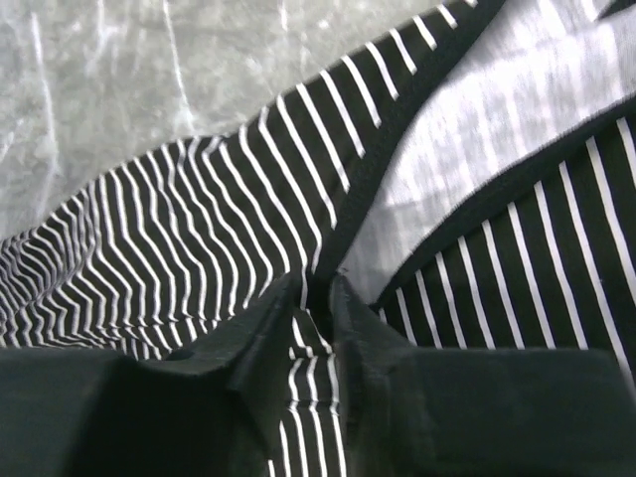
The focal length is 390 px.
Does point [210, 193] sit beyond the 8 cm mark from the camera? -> Yes
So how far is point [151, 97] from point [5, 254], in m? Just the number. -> 0.169
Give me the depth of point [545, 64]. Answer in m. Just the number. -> 0.121
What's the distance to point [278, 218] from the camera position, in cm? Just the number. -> 16.6
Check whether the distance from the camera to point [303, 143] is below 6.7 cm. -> No
